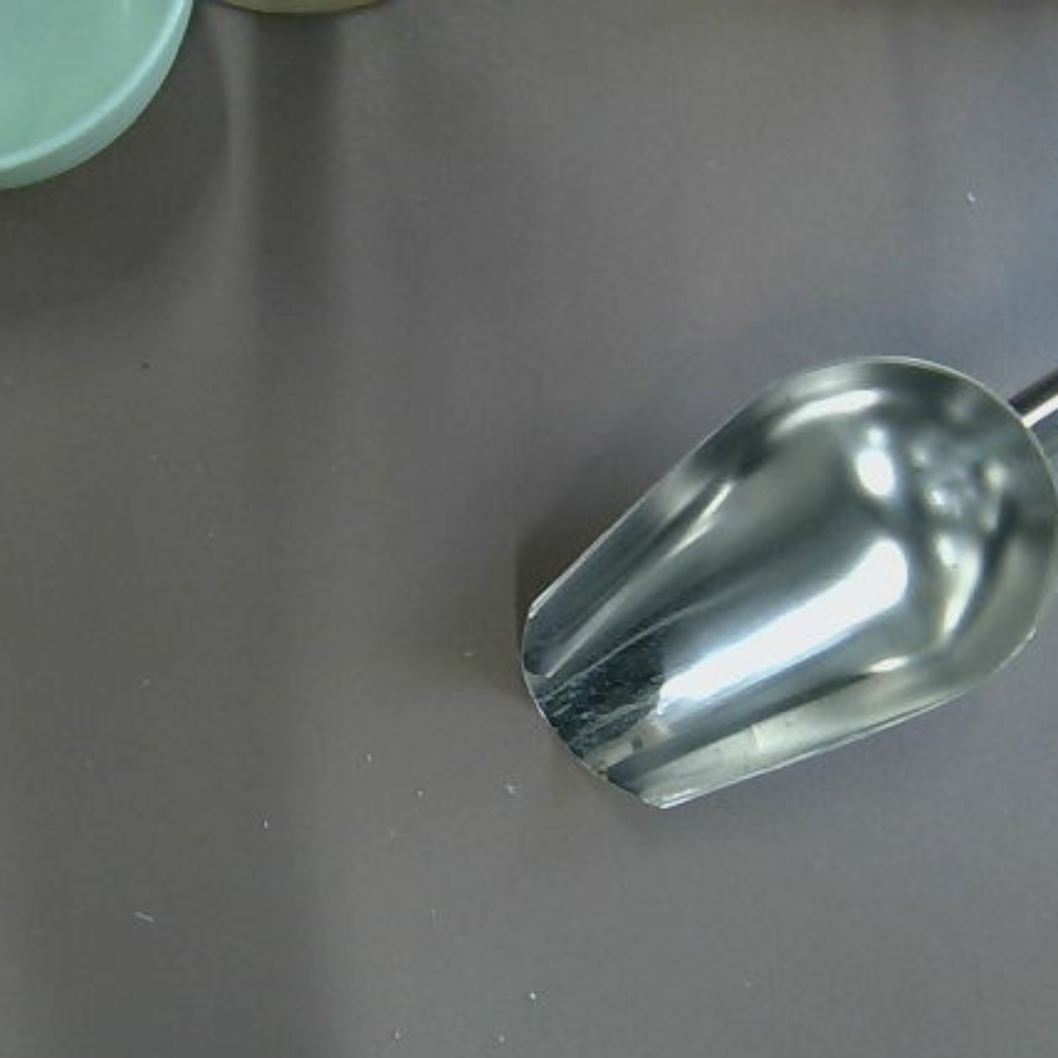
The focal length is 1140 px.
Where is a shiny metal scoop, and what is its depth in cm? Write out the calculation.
Position in the image: (797, 577)
Opposite edges: (794, 376), (931, 705)
Apparent size = sqrt((931 - 794)**2 + (705 - 376)**2) = 356 px
True size ~ 10.0 cm
Depth = focal length * true size / apparent size = 1140 * 10.0 / 356 = 32.0 cm
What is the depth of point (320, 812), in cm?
34.9
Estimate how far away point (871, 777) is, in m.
0.345
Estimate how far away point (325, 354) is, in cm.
34.9
